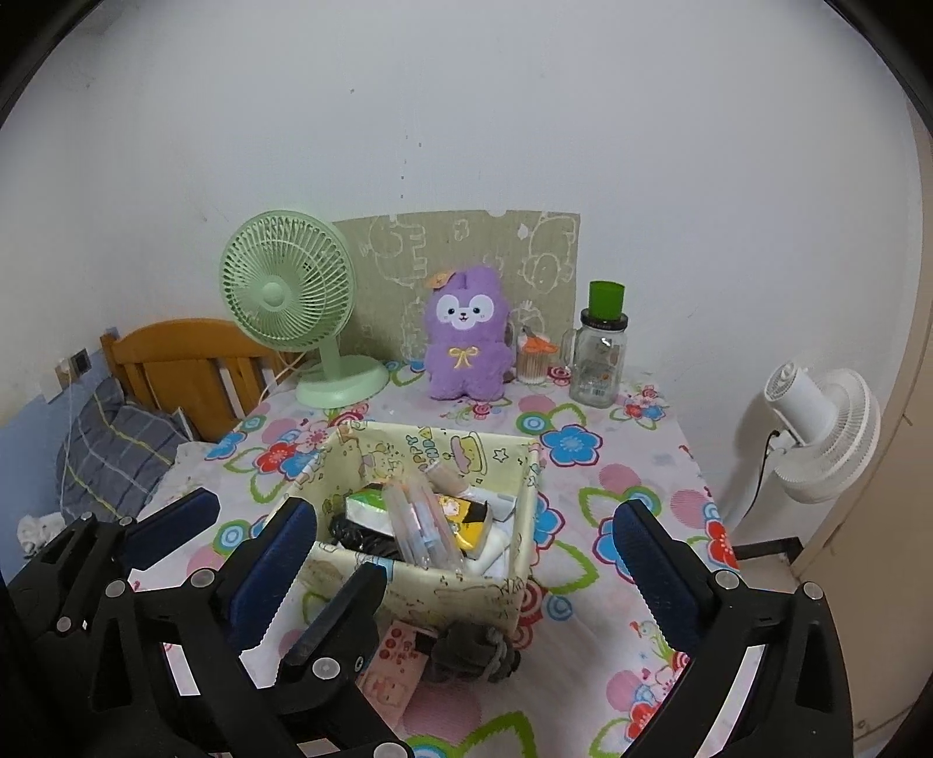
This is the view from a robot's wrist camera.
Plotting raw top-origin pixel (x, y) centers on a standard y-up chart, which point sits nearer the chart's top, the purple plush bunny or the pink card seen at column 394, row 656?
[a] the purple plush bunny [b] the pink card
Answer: b
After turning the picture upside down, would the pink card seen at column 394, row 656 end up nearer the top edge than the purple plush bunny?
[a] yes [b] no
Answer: a
